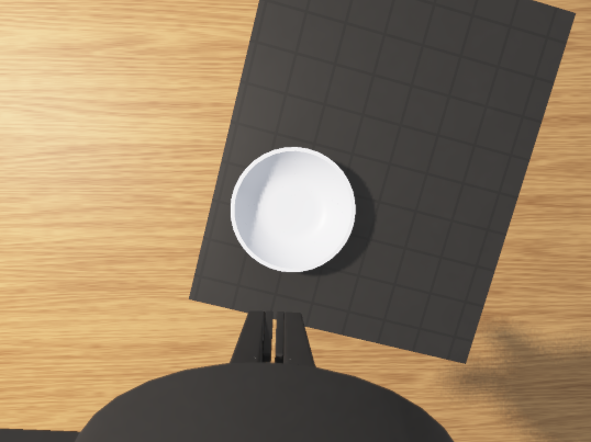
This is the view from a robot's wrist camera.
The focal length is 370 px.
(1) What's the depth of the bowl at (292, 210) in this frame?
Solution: 31.3 cm
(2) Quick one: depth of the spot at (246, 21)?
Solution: 30.4 cm
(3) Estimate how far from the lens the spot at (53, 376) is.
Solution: 30.9 cm
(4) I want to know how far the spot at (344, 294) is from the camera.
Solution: 32.7 cm
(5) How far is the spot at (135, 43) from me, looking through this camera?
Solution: 29.7 cm
